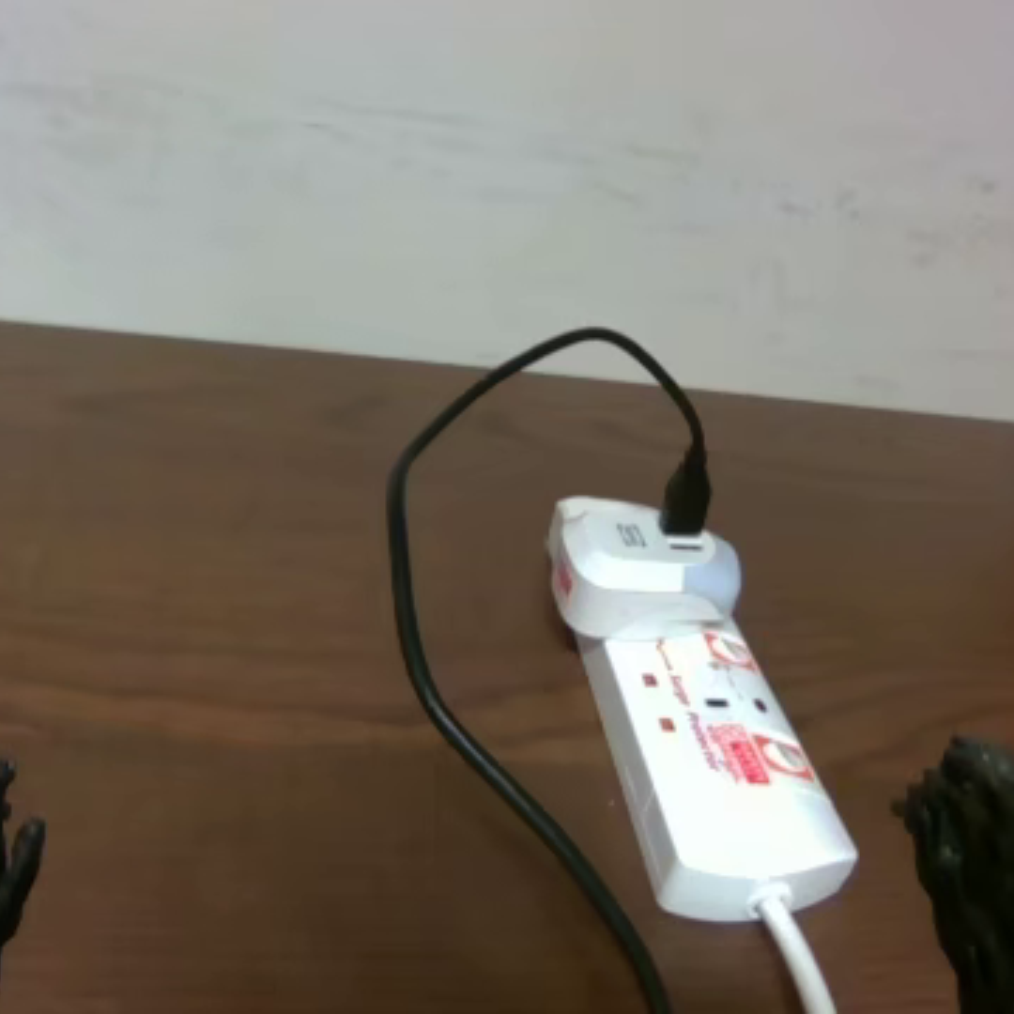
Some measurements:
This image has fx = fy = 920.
Prompt: How much does the white adapter seen at [745, 840] measure along its longest side, in inches? Round it.
Response: Approximately 6 in

